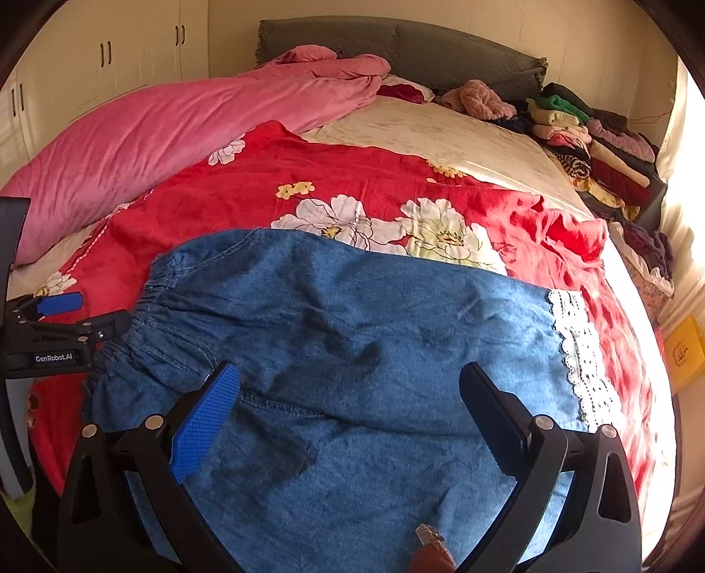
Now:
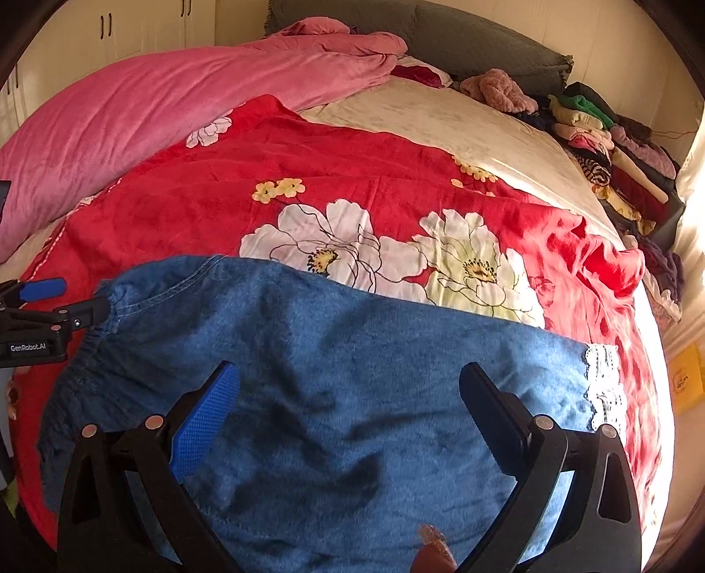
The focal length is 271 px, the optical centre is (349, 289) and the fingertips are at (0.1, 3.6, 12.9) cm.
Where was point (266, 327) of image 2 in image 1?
[296, 267]
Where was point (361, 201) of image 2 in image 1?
[355, 195]
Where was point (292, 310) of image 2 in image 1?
[314, 257]
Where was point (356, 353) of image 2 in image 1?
[359, 284]
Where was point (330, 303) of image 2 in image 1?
[338, 255]
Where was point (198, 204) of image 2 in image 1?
[233, 202]
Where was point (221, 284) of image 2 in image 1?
[263, 244]
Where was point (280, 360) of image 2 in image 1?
[308, 286]
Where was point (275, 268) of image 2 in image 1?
[300, 233]
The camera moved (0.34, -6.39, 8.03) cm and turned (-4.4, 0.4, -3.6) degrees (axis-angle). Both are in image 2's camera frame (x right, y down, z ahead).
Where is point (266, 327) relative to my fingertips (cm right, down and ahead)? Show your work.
In image 1: (296, 267)
Lens distortion: small
Without the rotation = (296, 267) rotated by (4.4, -0.4, 3.6) degrees = (296, 242)
Disparity in y = 242 − 327 = -85 px
Pixels from centre = 242 − 289 = -47 px
Depth = (focal length × move down − pixels from centre × move ahead) / disparity = (271 × (-6.39) − (-47) × 8.03) / (-85) = (-1731.69 − (-377.41)) / (-85) = -1354.28 / (-85) = 15.9 cm
Right of the camera ≈ -5.1 cm
Down from the camera ≈ 2.3 cm
From the fingertips = (right, down, depth) − fingertips = (-5.1, 2.3, 15.9) − (0.1, 3.6, 12.9) = (-5.2, -1.3, 3.0) cm
Between the fingers? no
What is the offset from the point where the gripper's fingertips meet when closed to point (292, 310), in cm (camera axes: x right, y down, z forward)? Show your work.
In image 1: (314, 257)
Lens distortion: small
Without the rotation = (314, 257) rotated by (4.4, -0.4, 3.6) degrees = (314, 233)
Disparity in y = 233 − 310 = -77 px
Pixels from centre = 233 − 289 = -56 px
Depth = (focal length × move down − pixels from centre × move ahead) / disparity = (271 × (-6.39) − (-56) × 8.03) / (-77) = (-1731.69 − (-449.68)) / (-77) = -1282.01 / (-77) = 16.6 cm
Right of the camera = (x − centre x) × depth / focal length = (292 − 349) × 16.6 / 271 = -3.5 cm
Down from the camera = (y − centre y) × depth / focal length = (310 − 289) × 16.6 / 271 = 1.3 cm
From the fingertips = (right, down, depth) − fingertips = (-3.5, 1.3, 16.6) − (0.1, 3.6, 12.9) = (-3.6, -2.3, 3.7) cm
Between the fingers? no
